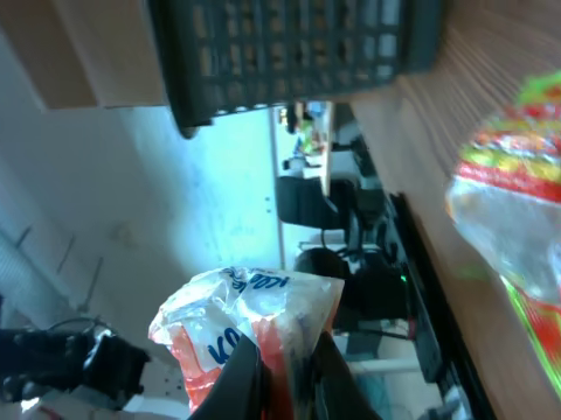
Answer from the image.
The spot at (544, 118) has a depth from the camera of 6.6 inches.
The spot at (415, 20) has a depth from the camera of 14.5 inches.
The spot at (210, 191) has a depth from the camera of 124.5 inches.
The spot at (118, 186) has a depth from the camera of 119.1 inches.
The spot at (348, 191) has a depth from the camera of 81.5 inches.
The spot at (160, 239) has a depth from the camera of 134.1 inches.
